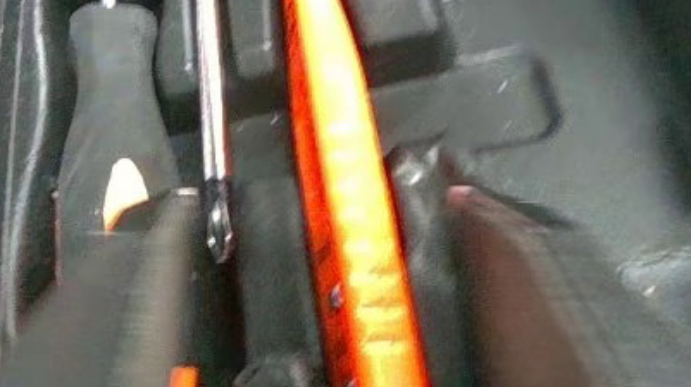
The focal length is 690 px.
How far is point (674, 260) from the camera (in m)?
0.105
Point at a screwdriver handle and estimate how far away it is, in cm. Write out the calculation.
Location: (119, 153)
Edges: (69, 130), (166, 130)
Size in the image = 166 - 69 = 97 px
Physical size ~ 1.7 cm
Depth = focal length * physical size / size in the image = 690 * 1.7 / 97 = 12.1 cm
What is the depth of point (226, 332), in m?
0.101
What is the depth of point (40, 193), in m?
0.115
